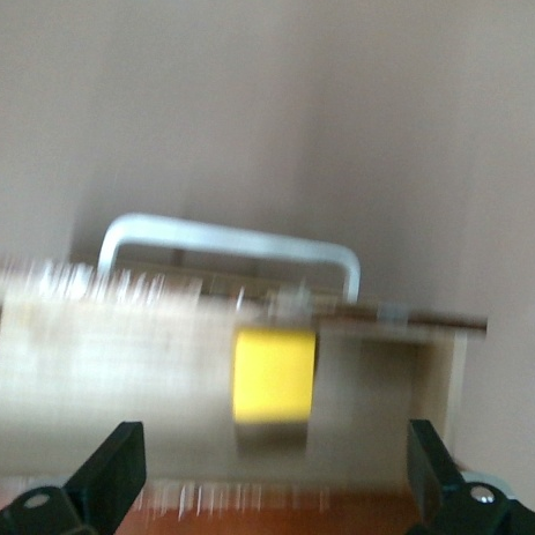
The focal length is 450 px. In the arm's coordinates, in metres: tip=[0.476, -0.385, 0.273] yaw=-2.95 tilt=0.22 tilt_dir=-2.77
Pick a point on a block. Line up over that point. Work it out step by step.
Block: pixel (272, 376)
Where the gripper would land: (245, 349)
Offset right in the image ≈ 0.017 m
Offset up in the image ≈ -0.020 m
Image right, in the arm's axes = (cos(yaw), sin(yaw)) = (cos(-2.95), sin(-2.95)) = (-0.982, -0.190)
Image up, in the arm's axes = (-sin(yaw), cos(yaw)) = (0.190, -0.982)
Move = offset right · image right + offset up · image up = 0.017 · (-0.982, -0.190) + (-0.020) · (0.190, -0.982) = (-0.020, 0.016) m
Target = tip + move = (0.476, -0.385) + (-0.020, 0.016) = (0.456, -0.369) m
Length of the move = √((-0.020)² + 0.016²) = 0.026 m
Already lined up (within 0.02 m)? 0.026 ≥ 0.02, so no
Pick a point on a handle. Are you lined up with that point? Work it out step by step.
Handle: pixel (232, 239)
Where the gripper would land: (245, 349)
Offset right in the image ≈ 0.002 m
Offset up in the image ≈ 0.073 m
Image right, in the arm's axes = (cos(yaw), sin(yaw)) = (cos(-2.95), sin(-2.95)) = (-0.982, -0.190)
Image up, in the arm's axes = (-sin(yaw), cos(yaw)) = (0.190, -0.982)
Move = offset right · image right + offset up · image up = 0.002 · (-0.982, -0.190) + 0.073 · (0.190, -0.982) = (0.012, -0.072) m
Target = tip + move = (0.476, -0.385) + (0.012, -0.072) = (0.488, -0.457) m
Length of the move = √(0.012² + (-0.072)²) = 0.073 m
Lined up (within 0.02 m)? 0.073 ≥ 0.02, so no
